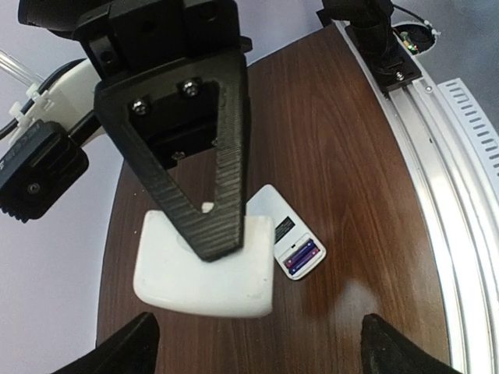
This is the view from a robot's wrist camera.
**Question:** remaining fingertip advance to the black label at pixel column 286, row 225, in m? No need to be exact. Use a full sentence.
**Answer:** Moving straight along its axis, the tool tip reaches the level of the black label at pixel column 286, row 225 after 0.21 metres.

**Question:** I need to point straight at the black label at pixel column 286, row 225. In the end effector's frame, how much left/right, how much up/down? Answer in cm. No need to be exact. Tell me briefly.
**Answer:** Move 3 centimetres right and 8 centimetres down.

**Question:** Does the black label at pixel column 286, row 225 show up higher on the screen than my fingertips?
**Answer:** Yes.

